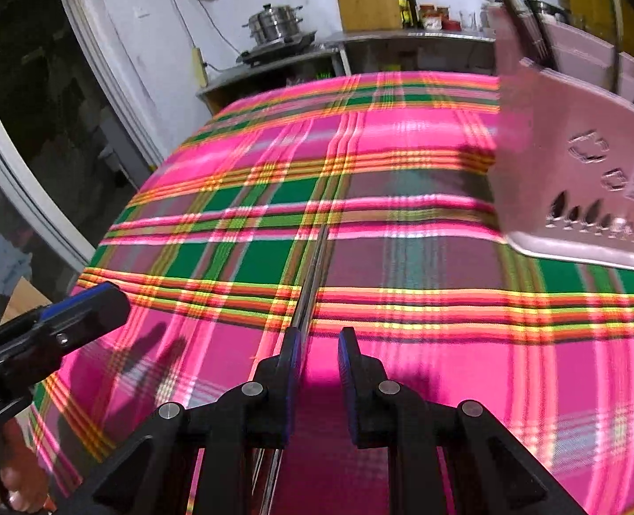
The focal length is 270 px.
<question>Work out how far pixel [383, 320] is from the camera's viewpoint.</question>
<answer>5.4 inches</answer>
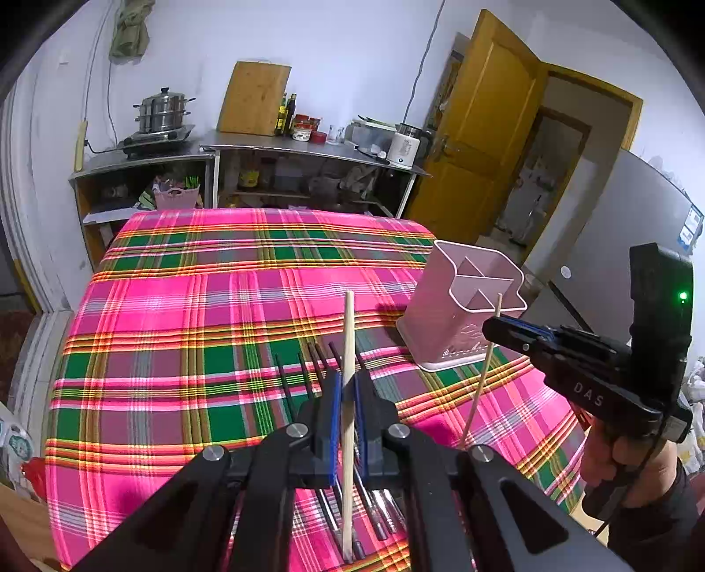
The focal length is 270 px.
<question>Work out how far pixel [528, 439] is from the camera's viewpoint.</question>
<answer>11.4 inches</answer>
